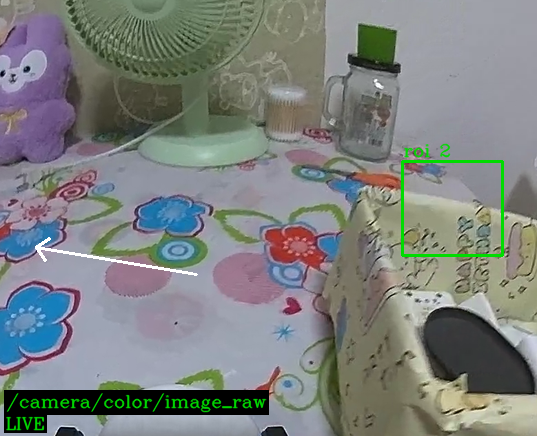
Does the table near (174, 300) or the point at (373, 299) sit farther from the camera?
The table near (174, 300) lies farther out.
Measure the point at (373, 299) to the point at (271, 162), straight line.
Roughly 37.2 centimetres in a straight line.
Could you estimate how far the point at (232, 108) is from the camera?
66.3 centimetres from the camera.
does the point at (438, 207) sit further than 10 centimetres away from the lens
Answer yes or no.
yes
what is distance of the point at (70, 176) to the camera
48.4 centimetres or so.
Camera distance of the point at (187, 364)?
Close to 24.3 centimetres.
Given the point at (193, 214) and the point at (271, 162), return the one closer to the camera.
Going with the point at (193, 214).
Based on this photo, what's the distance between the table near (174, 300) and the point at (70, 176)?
approx 28.2 centimetres
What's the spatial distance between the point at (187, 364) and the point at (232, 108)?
They're about 49.5 centimetres apart.
